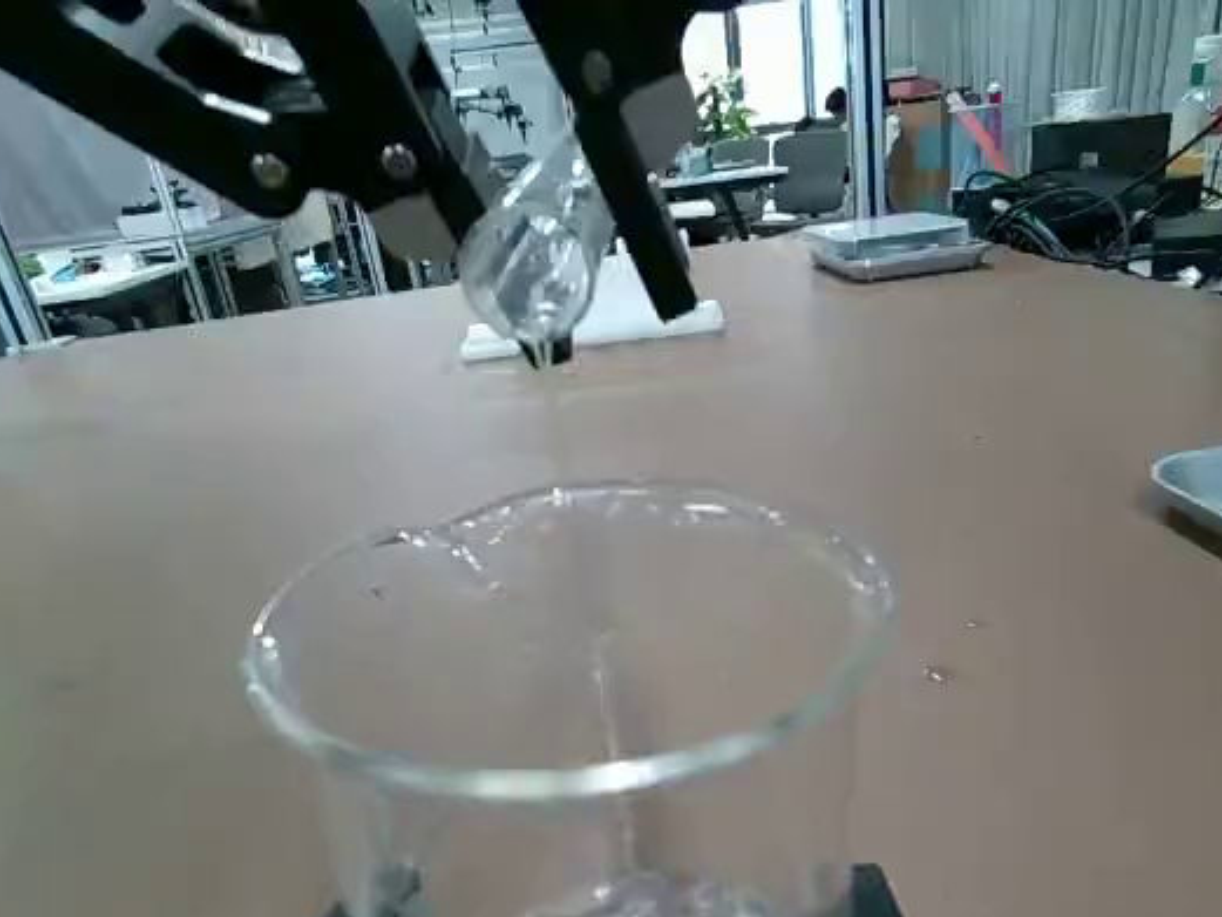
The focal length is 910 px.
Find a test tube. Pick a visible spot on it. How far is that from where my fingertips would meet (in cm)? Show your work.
Where the fingertips would meet: pixel (628, 885), depth ~ 15.6 cm
Test tube: pixel (531, 256), depth ~ 19.2 cm
Forward = object depth - fingertip depth = 19.2 - 15.6 = 3.6 cm
Right of the fingertips ~ -2.3 cm
Down from the fingertips ~ -12.0 cm
Distance = sqrt(forward**2 + right**2 + down**2) = sqrt(3.6**2 + (-2.3)**2 + (-12.0)**2) = 12.7 cm
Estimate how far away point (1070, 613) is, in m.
0.285
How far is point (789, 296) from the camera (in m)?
0.866
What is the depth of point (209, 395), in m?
0.770
